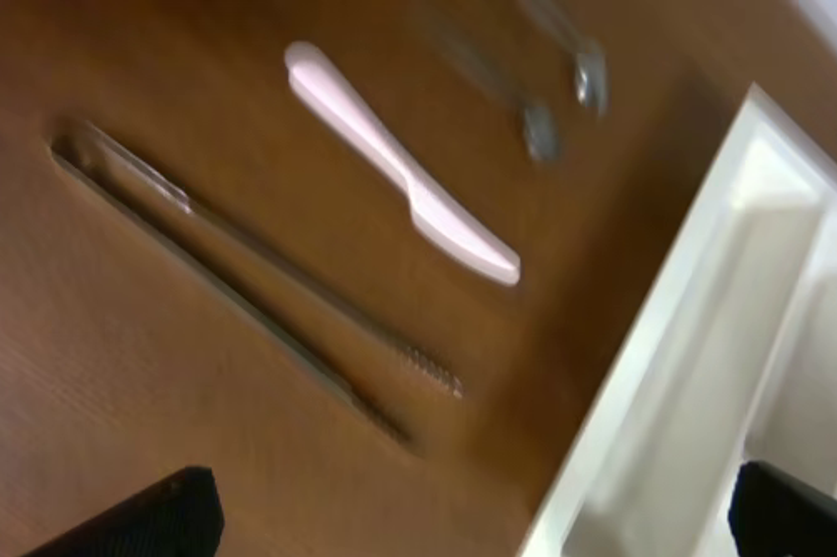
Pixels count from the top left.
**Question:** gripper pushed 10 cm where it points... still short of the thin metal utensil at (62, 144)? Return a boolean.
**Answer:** True

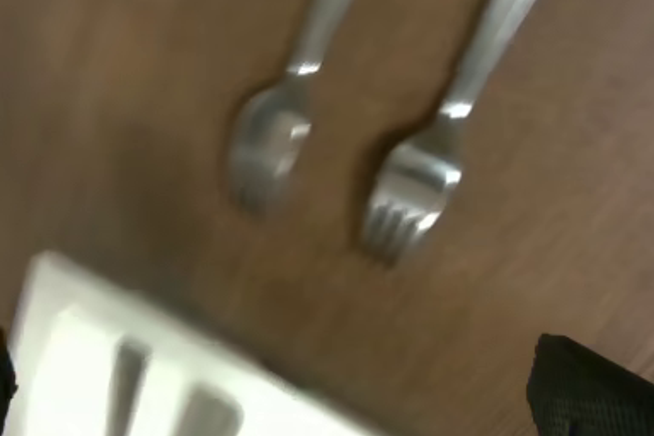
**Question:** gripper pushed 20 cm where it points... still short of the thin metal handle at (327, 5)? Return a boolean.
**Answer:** False

